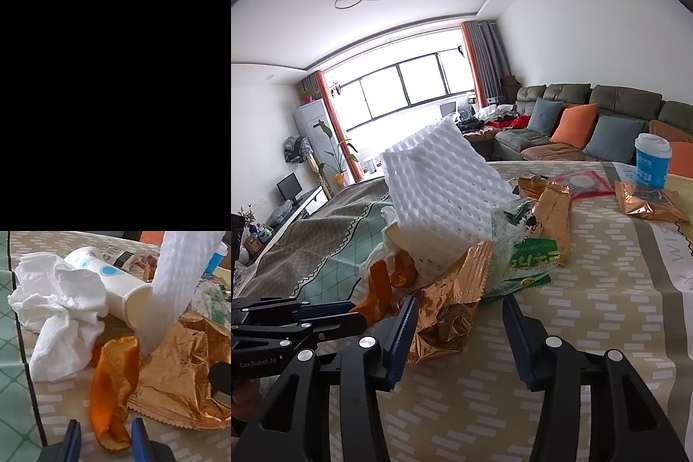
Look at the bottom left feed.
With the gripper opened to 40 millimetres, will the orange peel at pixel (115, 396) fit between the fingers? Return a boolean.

true

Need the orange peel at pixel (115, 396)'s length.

63 millimetres or so.

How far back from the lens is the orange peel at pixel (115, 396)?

I'd say 129 millimetres.

